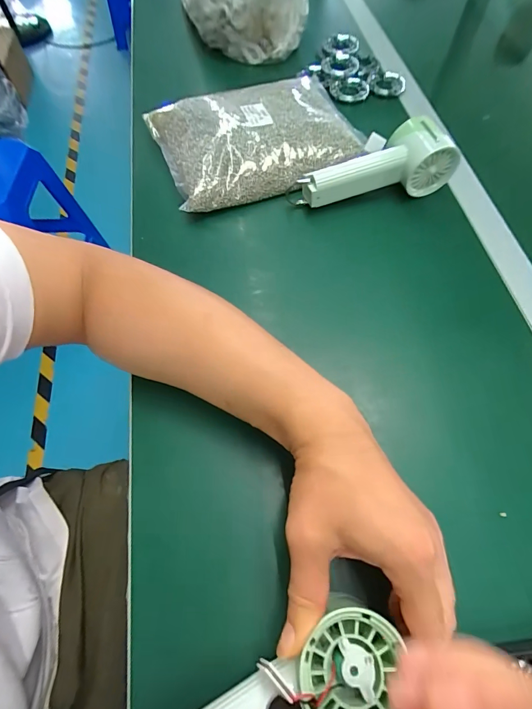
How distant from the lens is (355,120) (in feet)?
1.79

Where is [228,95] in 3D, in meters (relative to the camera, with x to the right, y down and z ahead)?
(-0.048, -0.332, 0.460)

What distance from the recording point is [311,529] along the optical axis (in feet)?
0.68

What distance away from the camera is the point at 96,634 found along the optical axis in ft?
1.18

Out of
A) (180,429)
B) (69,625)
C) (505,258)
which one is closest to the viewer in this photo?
(180,429)

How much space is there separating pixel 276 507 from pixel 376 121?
58.0cm

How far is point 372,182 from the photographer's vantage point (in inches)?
16.30

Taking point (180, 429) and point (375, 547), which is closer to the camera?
point (375, 547)

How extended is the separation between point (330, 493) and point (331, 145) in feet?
1.31

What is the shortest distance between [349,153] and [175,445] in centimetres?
39.1

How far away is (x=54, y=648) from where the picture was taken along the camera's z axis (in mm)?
357

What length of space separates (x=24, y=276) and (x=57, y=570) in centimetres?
32.2

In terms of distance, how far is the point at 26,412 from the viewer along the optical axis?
111.2 centimetres

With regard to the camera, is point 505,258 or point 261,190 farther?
point 505,258

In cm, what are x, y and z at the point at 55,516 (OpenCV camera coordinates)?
(-23.8, 18.3, 40.5)

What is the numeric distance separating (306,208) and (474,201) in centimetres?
21.0

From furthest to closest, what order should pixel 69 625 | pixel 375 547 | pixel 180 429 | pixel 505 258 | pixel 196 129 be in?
pixel 505 258
pixel 196 129
pixel 69 625
pixel 180 429
pixel 375 547

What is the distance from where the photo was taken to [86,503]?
41.4cm

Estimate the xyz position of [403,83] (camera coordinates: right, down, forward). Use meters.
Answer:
(0.202, -0.400, 0.528)

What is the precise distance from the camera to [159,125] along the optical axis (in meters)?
0.47

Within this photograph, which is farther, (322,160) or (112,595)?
(322,160)

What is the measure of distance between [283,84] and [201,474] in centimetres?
51.8

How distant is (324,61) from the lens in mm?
540
